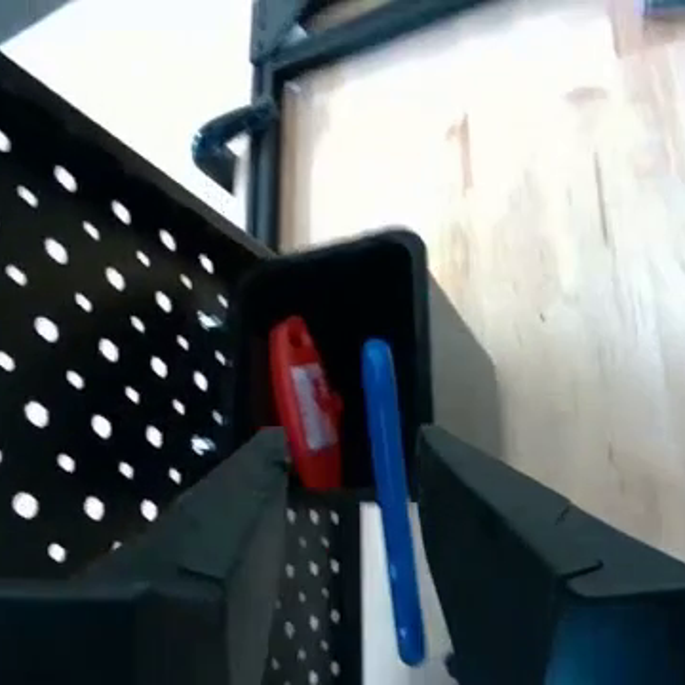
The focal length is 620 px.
Prompt: Would you say the black box at pixel <345, 313> is less than 27 cm from the gripper's fingertips? Return a boolean.
Response: True

Prompt: what move, relative to the hand itself, reaches the blue hex key at pixel <385, 505>
I need it in centimeters. Number only. Count right and down and forward as positive.
Response: 1.3, 4.8, 5.5

